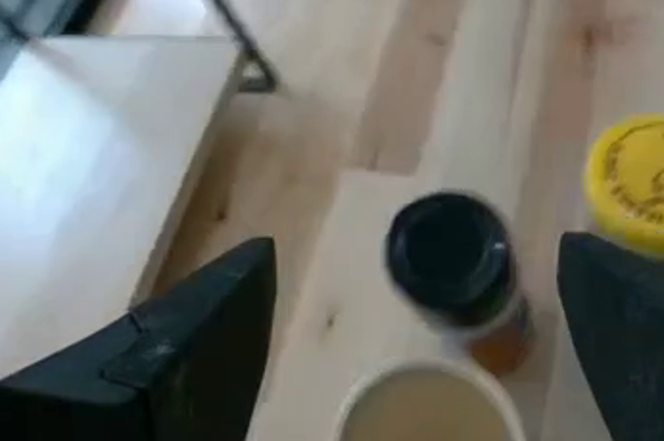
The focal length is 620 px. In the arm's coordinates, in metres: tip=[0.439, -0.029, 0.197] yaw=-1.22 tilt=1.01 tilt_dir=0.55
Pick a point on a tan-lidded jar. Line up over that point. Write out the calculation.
Tan-lidded jar: pixel (430, 428)
Where the gripper would land: (484, 399)
Offset right in the picture ≈ -0.018 m
Offset up in the picture ≈ -0.005 m
Picture right, in the arm's axes = (cos(yaw), sin(yaw)) = (cos(-1.22), sin(-1.22)) = (0.344, -0.939)
Picture up, in the arm's axes = (-sin(yaw), cos(yaw)) = (0.939, 0.344)
Move = offset right × picture right + offset up × picture up = -0.018 × (0.344, -0.939) + (-0.005) × (0.939, 0.344) = (-0.011, 0.015) m
Target = tip + move = (0.439, -0.029) + (-0.011, 0.015) = (0.428, -0.014) m
Distance to move = √((-0.011)² + 0.015²) = 0.019 m
Lined up before the move (within 0.02 m)? 0.019 < 0.02, so yes
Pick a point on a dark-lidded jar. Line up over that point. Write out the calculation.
Dark-lidded jar: pixel (450, 259)
Where the gripper would land: (484, 399)
Offset right in the picture ≈ -0.006 m
Offset up in the picture ≈ 0.049 m
Picture right, in the arm's axes = (cos(yaw), sin(yaw)) = (cos(-1.22), sin(-1.22)) = (0.344, -0.939)
Picture up, in the arm's axes = (-sin(yaw), cos(yaw)) = (0.939, 0.344)
Move = offset right × picture right + offset up × picture up = -0.006 × (0.344, -0.939) + 0.049 × (0.939, 0.344) = (0.044, 0.022) m
Target = tip + move = (0.439, -0.029) + (0.044, 0.022) = (0.483, -0.007) m
Distance to move = √(0.044² + 0.022²) = 0.049 m
Lined up before the move (within 0.02 m)? 0.049 ≥ 0.02, so no
